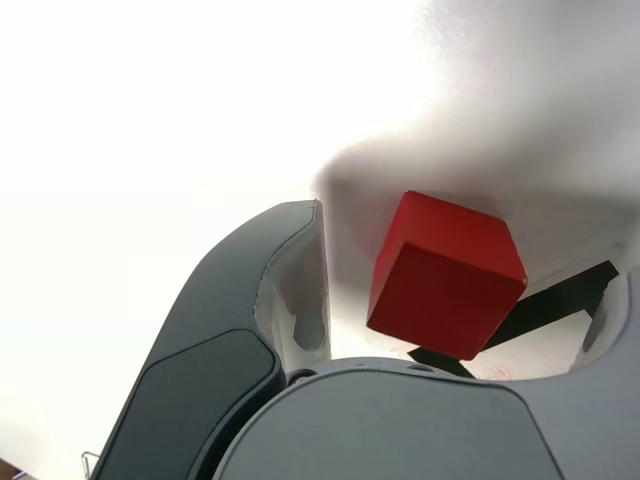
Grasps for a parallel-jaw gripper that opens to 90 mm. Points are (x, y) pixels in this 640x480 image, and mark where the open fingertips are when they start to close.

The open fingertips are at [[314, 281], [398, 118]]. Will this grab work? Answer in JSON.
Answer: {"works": false, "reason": "slips"}

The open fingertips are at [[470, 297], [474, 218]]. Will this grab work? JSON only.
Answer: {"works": false, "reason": "too_narrow"}

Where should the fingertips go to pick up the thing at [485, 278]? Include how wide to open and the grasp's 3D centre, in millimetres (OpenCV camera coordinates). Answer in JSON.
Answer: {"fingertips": [[364, 308], [482, 168]], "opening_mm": 79, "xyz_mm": [39, 3, 153]}

